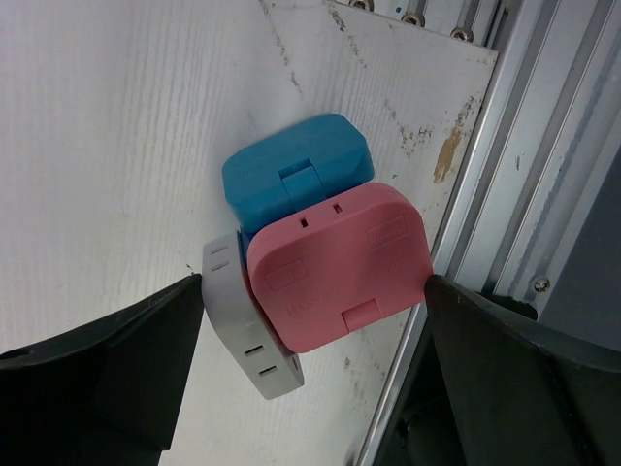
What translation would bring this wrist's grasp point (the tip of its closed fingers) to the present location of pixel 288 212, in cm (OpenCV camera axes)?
(-1.0, -2.9, 0.3)

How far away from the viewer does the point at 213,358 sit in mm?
237

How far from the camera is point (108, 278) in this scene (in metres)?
0.212

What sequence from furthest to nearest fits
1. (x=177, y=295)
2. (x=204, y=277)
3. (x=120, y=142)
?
(x=120, y=142) → (x=204, y=277) → (x=177, y=295)

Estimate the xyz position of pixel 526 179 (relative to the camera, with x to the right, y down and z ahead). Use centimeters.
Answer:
(12.2, -3.5, 22.3)

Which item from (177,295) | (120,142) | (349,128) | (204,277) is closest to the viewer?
(177,295)

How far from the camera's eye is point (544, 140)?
0.216 metres

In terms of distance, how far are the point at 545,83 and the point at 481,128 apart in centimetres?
4.1

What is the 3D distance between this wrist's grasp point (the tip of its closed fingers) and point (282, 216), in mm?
30

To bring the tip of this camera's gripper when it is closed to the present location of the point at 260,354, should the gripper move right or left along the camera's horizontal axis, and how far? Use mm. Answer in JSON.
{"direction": "left", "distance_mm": 20}

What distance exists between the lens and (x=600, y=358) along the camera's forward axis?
0.227 feet

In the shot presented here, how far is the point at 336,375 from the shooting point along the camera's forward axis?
0.834 ft

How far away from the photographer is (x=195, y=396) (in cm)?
24.5

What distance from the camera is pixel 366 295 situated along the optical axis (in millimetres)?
143

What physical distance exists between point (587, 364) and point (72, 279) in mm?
233

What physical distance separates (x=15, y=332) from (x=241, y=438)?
15.4 centimetres

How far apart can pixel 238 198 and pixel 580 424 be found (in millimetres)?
133

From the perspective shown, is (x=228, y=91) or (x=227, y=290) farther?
(x=228, y=91)

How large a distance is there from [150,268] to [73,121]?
8.3cm

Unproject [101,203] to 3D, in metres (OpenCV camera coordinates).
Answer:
(-0.113, -0.019, 0.198)

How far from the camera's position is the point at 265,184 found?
0.158 m

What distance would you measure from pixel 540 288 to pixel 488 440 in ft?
0.602

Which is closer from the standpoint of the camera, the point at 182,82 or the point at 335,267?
the point at 335,267

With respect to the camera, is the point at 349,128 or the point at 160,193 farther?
the point at 160,193

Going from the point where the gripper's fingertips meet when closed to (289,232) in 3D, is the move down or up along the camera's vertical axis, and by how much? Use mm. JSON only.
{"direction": "up", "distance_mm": 20}

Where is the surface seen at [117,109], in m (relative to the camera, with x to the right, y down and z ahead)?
(-0.098, -0.063, 0.184)

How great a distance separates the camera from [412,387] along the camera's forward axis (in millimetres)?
258
